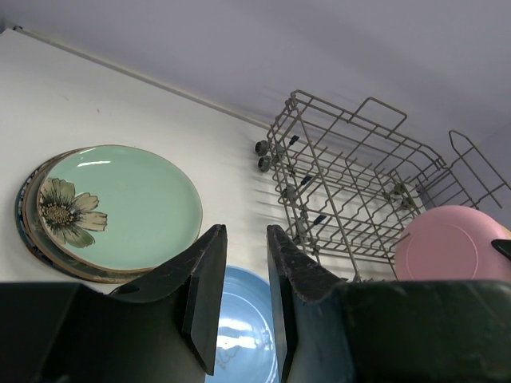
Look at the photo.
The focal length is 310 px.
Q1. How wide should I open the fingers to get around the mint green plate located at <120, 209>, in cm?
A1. ~19.5 cm

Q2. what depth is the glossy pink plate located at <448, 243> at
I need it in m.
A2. ~0.534 m

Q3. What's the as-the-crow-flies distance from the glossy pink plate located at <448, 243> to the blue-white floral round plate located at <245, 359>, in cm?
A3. ~39.1 cm

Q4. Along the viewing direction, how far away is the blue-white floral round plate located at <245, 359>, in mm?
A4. ~407 mm

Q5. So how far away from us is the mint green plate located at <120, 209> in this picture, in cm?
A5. ~40.9 cm

